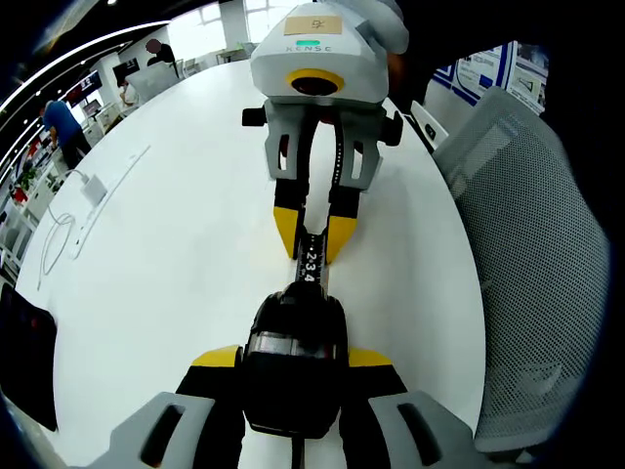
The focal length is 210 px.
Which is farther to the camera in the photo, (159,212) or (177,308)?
(159,212)

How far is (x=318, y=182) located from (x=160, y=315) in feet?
0.747

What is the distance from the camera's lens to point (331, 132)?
1.005ft

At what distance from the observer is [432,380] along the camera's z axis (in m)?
0.125

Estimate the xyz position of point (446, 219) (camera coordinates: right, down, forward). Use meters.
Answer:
(0.184, -0.036, 0.212)

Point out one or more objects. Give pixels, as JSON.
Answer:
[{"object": "grey mesh chair", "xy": [527, 265]}]

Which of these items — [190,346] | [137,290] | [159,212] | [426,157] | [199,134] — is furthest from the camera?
[199,134]

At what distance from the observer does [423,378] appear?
0.128 m

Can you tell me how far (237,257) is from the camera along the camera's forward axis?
19.1 cm

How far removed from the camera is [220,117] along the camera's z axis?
372mm

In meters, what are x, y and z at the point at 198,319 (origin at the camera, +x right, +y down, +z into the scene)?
(-0.090, 0.063, 0.161)

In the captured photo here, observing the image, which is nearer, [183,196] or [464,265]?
[464,265]

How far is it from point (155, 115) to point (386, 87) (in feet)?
2.605

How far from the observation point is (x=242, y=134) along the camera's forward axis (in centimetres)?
31.5

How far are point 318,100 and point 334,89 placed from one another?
0.100 feet

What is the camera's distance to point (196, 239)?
20.3 centimetres

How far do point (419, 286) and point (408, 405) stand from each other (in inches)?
5.72

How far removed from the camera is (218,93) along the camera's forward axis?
50.5 centimetres
